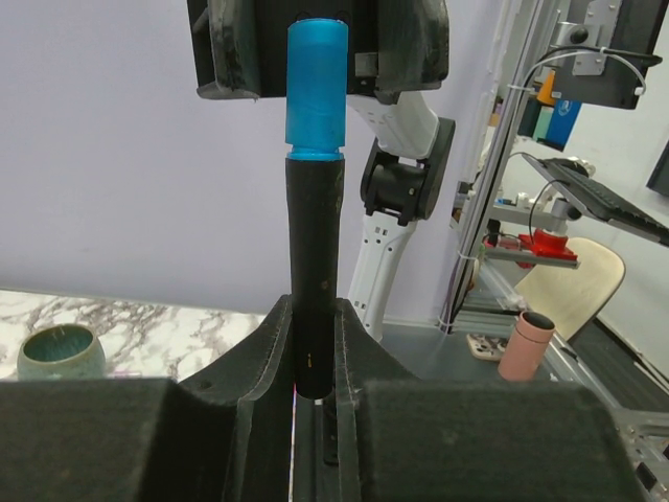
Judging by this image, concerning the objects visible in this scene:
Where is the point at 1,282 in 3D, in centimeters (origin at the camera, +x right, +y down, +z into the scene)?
(-71.3, 5.7, 86.0)

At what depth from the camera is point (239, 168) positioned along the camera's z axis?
0.79 metres

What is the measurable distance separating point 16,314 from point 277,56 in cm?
86.4

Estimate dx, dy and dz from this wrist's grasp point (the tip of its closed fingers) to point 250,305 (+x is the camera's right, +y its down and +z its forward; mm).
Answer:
(-188, 93, 766)

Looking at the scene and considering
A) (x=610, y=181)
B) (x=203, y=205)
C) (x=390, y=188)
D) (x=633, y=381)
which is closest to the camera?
(x=390, y=188)

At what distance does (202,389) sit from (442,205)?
0.83 metres

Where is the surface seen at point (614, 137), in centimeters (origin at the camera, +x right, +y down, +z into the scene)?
(191.6, -82.0, 280.3)

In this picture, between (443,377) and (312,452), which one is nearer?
(312,452)

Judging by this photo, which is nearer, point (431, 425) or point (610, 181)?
point (431, 425)

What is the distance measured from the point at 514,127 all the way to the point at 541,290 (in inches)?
50.01

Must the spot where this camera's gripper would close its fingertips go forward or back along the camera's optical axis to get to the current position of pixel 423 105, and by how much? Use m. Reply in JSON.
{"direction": "forward", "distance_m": 0.279}

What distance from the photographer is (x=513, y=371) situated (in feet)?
2.58

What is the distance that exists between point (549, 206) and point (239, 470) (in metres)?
0.91

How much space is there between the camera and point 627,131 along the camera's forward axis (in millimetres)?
2681

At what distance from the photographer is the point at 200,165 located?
0.78 metres

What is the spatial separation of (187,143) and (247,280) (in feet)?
1.00

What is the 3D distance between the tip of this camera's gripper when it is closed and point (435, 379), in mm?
680

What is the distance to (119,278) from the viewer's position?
869 mm

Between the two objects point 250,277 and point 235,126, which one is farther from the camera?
point 250,277

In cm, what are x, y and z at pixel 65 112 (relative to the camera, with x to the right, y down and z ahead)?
(-48.9, -25.8, 72.8)

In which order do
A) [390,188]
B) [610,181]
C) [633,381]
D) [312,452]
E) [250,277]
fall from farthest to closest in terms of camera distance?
[610,181] > [633,381] > [250,277] > [312,452] > [390,188]

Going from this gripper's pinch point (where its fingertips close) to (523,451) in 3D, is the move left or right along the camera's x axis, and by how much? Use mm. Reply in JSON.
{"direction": "right", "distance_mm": 21}

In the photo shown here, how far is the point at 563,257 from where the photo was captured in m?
1.40

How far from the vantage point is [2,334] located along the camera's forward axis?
27.30 inches

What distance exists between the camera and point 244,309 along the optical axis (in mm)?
918

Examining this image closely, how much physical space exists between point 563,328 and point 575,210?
3.401 ft

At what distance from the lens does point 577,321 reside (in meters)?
1.63
